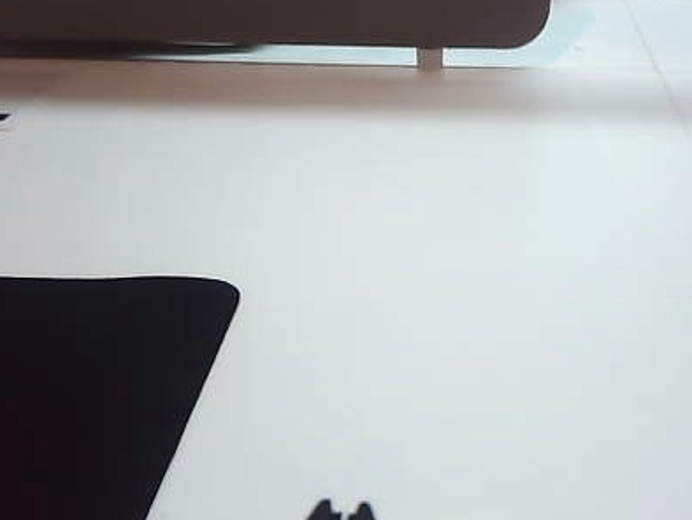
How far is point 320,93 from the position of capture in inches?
25.94

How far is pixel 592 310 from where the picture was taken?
0.40 meters

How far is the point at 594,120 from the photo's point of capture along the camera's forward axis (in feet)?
1.94

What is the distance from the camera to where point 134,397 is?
36.5 centimetres

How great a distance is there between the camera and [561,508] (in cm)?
30.2

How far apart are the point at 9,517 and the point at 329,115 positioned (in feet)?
1.27

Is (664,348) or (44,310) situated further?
(44,310)

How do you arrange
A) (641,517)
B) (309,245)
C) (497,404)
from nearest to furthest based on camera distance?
(641,517) < (497,404) < (309,245)

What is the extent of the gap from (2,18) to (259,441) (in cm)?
54.4

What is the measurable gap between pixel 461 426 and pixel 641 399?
0.08 meters

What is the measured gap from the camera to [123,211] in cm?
51.0

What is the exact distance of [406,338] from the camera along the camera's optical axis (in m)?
0.39

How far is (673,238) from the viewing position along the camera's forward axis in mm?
452

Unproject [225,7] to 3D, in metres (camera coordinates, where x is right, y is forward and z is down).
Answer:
(-0.102, 0.683, -0.214)

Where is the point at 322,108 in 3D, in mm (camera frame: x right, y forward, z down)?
(-19, 634, -121)

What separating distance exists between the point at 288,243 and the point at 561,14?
498mm

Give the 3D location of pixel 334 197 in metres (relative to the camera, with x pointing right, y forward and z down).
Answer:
(-0.007, 0.512, -0.040)

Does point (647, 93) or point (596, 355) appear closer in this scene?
point (596, 355)

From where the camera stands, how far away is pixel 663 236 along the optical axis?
45.3cm

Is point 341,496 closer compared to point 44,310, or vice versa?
point 341,496

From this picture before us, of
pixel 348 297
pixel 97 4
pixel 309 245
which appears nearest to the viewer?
pixel 348 297

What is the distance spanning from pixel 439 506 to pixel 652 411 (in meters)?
0.10

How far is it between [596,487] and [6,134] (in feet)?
1.64
